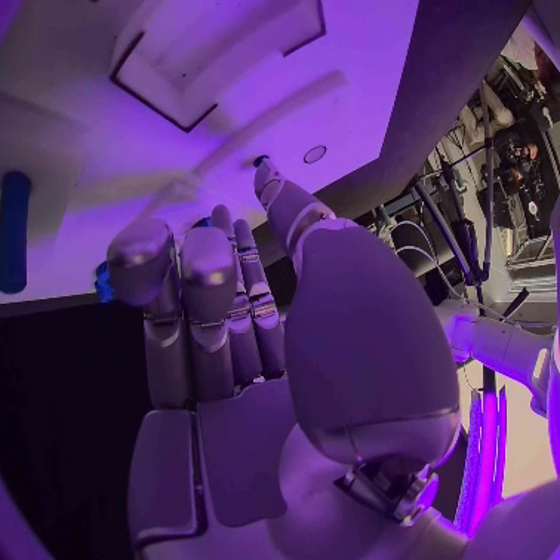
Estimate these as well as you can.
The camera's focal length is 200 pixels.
[request] For the point at [477, 277] and the point at [337, 80], whose distance to the camera is larger?
[reply] the point at [477, 277]
[request] Looking at this photo, is the point at [209, 200] or the point at [222, 147] farther from where the picture was taken?
[reply] the point at [209, 200]
[request] What depth would a depth sensor at the camera report for the point at [197, 172]?
[reply] ~13.0 cm
